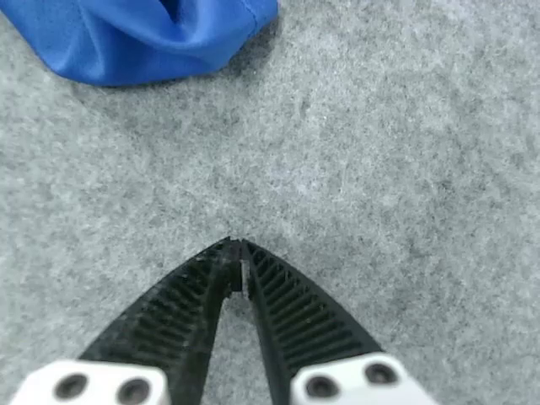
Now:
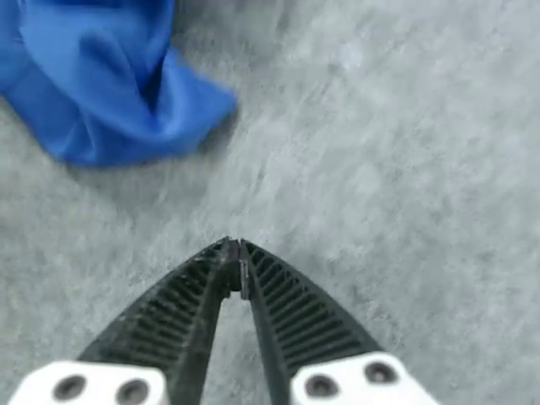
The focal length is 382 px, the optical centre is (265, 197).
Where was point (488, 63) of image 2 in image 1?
out of view
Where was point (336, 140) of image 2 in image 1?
[400, 61]
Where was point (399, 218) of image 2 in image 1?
[468, 162]
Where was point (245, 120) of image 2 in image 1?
[288, 30]
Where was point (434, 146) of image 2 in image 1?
[520, 74]
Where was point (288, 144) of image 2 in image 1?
[340, 64]
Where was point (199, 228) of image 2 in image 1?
[230, 165]
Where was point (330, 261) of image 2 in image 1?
[381, 210]
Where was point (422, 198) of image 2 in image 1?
[498, 139]
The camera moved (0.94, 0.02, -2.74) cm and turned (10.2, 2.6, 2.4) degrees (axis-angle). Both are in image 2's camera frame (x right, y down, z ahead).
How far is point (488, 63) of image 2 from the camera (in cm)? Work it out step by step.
Same point in image 1: out of view, so can't triangulate
Estimated depth ≈ 21.6 cm
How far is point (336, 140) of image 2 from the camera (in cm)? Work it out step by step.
Same point in image 1: (400, 61)
Lens distortion: small
Without the rotation = (400, 61) rotated by (-10.2, -2.6, -2.4) degrees = (371, 130)
Disparity in x = 371 − 336 = 35 px
Pixels from centre = 371 − 265 = 106 px
Depth = (focal length × move right − pixels from centre × move ahead) / disparity = (382 × 0.94 − 106 × (-2.74)) / 35 = (359.08 − (-290.44)) / 35 = 649.52 / 35 = 18.6 cm
